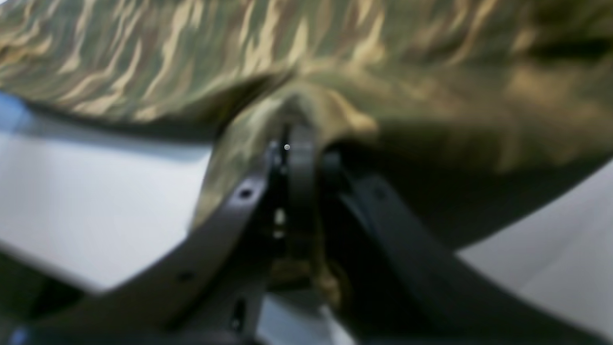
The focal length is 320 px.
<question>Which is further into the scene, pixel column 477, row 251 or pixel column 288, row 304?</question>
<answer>pixel column 288, row 304</answer>
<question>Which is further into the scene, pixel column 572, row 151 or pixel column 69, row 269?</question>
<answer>pixel column 69, row 269</answer>
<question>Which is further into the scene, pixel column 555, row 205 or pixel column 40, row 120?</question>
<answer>pixel column 40, row 120</answer>
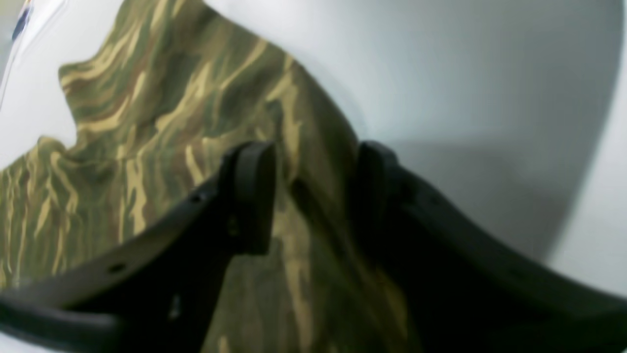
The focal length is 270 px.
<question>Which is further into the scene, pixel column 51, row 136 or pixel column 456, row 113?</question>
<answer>pixel column 51, row 136</answer>
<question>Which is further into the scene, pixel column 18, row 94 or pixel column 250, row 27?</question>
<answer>pixel column 18, row 94</answer>
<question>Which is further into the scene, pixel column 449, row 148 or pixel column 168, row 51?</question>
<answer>pixel column 168, row 51</answer>
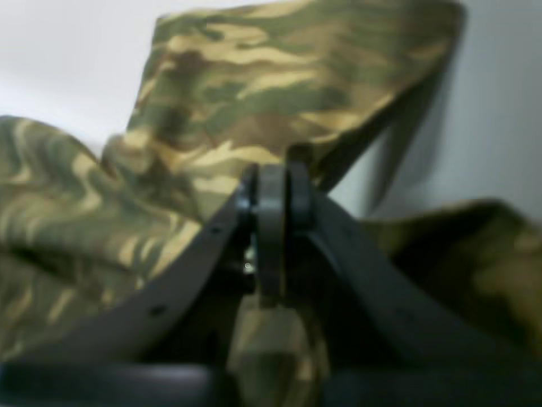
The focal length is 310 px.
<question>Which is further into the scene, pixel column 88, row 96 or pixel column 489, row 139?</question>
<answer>pixel column 88, row 96</answer>
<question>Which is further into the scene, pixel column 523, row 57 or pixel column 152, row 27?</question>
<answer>pixel column 152, row 27</answer>
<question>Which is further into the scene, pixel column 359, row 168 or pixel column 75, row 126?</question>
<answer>pixel column 75, row 126</answer>
